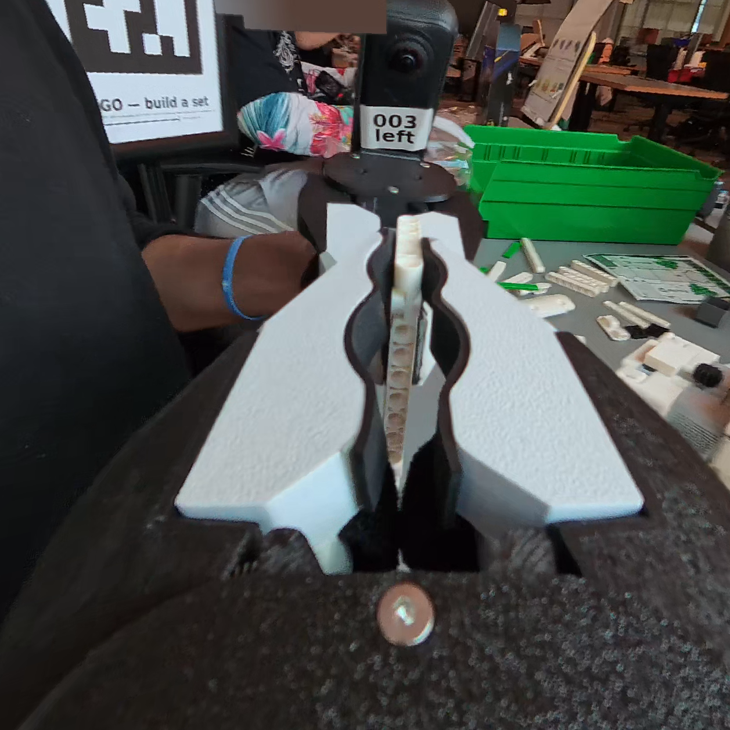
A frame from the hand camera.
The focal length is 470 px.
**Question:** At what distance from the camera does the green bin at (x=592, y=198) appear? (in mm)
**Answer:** 513

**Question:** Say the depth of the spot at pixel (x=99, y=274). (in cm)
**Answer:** 24.6

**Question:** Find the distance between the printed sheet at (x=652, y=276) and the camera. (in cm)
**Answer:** 48.0

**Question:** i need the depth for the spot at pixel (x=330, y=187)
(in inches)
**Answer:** 9.2

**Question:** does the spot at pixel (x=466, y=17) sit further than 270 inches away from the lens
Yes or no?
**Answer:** No

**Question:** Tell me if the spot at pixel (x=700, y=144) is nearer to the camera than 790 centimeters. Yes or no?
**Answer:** Yes

